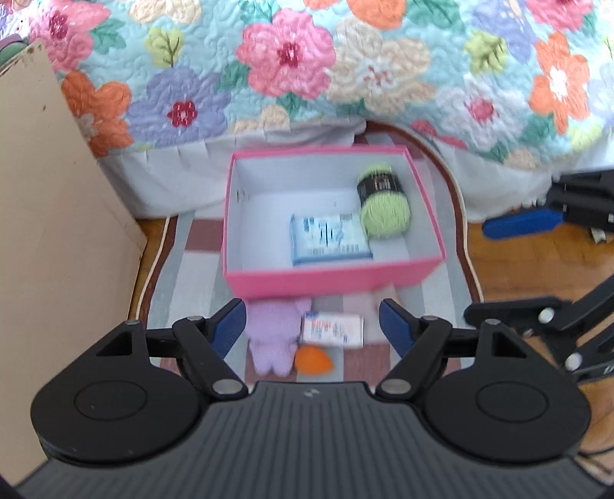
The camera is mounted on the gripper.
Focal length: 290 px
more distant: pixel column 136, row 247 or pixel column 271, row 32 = pixel column 136, row 247
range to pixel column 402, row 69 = 31.3 centimetres
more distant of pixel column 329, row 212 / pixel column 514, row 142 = pixel column 329, row 212
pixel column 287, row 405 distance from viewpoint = 5.2 centimetres
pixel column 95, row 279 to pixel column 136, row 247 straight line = 12.2 centimetres
